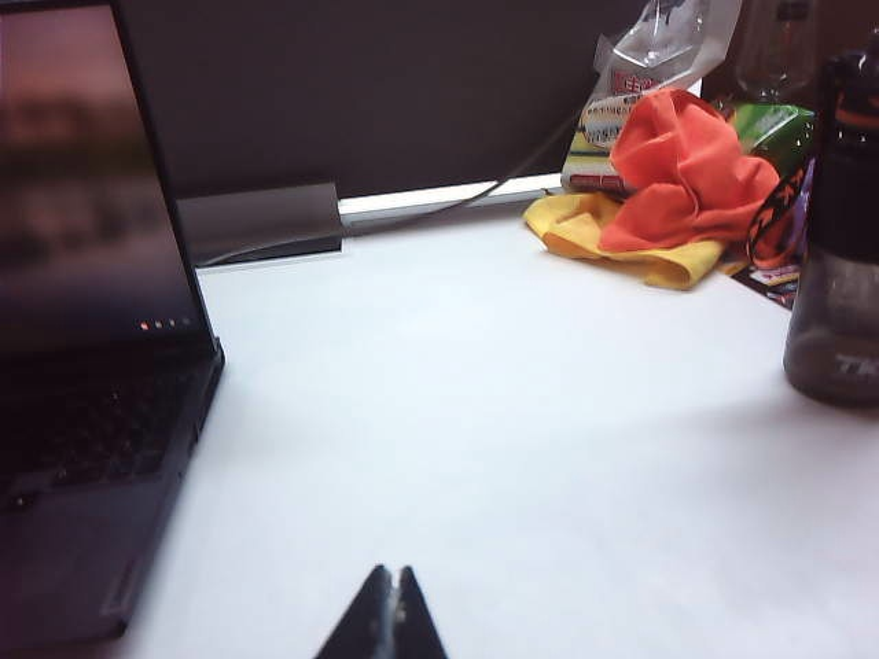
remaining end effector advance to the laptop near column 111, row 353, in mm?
Close to 317mm.

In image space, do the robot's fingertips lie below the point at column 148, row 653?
No.

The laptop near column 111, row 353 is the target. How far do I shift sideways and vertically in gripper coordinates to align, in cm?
You'd move 24.5cm to the left and 17.6cm down.

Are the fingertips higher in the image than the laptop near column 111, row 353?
No.

